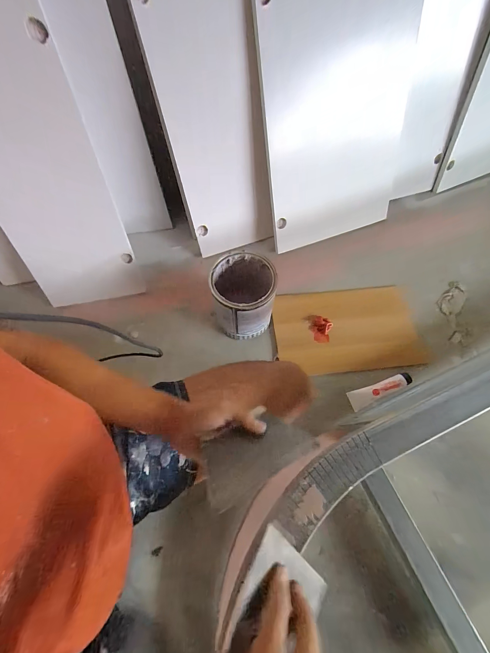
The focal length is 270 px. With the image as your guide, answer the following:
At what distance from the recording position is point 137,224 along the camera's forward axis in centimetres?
99.1

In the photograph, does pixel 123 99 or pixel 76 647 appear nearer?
pixel 76 647

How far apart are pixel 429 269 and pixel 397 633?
916mm

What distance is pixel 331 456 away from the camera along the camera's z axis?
15.20 inches

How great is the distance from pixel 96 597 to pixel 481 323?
1.079 metres

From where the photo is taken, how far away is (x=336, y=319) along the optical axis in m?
0.796

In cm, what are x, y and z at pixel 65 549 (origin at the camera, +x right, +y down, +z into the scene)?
(-19.9, 24.6, 30.5)

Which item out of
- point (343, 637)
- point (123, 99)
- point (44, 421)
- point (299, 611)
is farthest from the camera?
point (123, 99)

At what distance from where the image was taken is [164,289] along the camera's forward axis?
845 mm

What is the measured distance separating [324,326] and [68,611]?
712mm

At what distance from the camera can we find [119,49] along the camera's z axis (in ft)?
1.876

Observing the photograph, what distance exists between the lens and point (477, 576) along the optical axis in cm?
59.6

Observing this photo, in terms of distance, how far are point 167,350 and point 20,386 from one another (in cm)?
54.4

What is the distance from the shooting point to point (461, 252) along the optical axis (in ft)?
3.074

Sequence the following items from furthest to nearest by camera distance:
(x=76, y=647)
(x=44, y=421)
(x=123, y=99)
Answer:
(x=123, y=99) → (x=76, y=647) → (x=44, y=421)

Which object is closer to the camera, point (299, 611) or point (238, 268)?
point (299, 611)

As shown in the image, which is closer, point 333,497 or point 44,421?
point 44,421

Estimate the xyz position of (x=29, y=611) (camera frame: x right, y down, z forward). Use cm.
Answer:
(-21.3, 28.0, 27.4)

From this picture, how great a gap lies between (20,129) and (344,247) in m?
0.948

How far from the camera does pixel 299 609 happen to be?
22.9 centimetres

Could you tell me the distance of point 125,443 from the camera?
39.9cm

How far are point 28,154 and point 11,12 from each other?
285mm

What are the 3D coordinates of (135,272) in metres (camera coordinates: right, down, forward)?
(-0.352, -0.176, 0.855)
